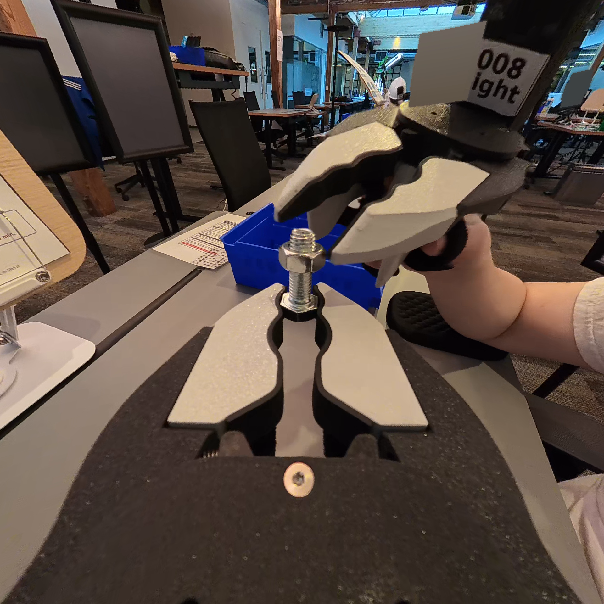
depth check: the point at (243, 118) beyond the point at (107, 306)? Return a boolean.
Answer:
True
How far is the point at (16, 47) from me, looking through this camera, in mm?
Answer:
643
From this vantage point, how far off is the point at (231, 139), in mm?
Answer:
1168
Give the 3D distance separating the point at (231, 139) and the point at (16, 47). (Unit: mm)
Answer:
668
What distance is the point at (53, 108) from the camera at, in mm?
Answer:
737
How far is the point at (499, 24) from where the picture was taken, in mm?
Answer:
126
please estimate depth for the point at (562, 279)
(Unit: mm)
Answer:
1867
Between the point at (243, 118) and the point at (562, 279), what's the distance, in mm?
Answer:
2412
